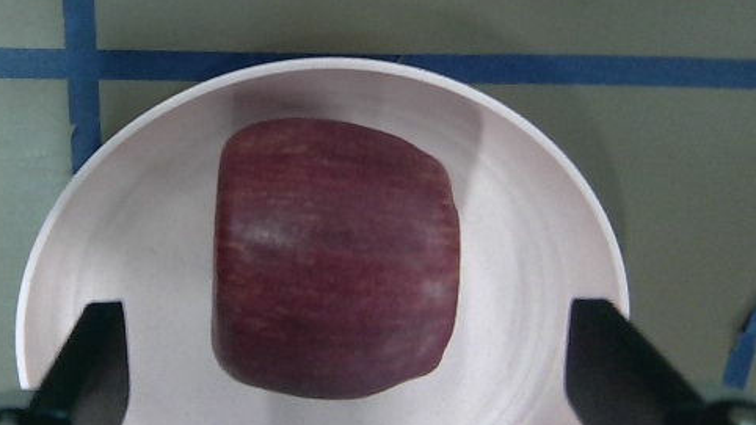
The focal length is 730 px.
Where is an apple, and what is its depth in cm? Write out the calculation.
Pixel: (336, 242)
Edge pixels: (332, 398), (341, 120)
Size in the image = sqrt((341 - 332)^2 + (398 - 120)^2) = 278 px
Actual size: about 7.2 cm
Depth = focal length * actual size / size in the image = 730 * 7.2 / 278 = 18.9 cm
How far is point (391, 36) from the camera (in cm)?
23.3
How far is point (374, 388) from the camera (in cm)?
18.5
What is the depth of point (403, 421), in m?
0.274
